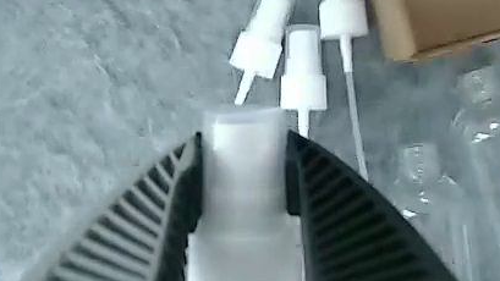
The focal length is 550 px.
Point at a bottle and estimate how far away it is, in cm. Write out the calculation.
Location: (427, 197)
Endpoints: (400, 152), (476, 277)
Size in the image = sqrt((476 - 400)^2 + (277 - 152)^2) = 146 px
Actual size: about 7.3 cm
Distance = focal length * actual size / size in the image = 550 * 7.3 / 146 = 27.5 cm
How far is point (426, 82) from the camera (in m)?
0.276
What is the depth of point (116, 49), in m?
0.289
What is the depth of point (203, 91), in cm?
28.6
